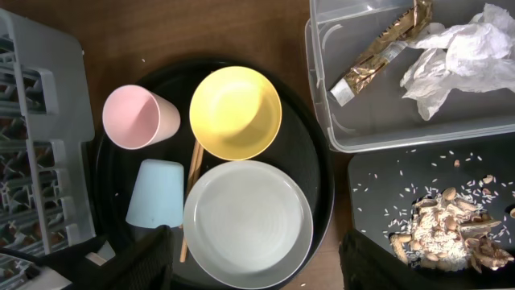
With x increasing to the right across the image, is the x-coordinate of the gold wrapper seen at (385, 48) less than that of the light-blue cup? no
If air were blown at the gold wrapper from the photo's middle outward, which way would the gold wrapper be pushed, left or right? right
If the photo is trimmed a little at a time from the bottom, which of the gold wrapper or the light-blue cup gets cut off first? the light-blue cup
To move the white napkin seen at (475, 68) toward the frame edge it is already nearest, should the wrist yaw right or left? left
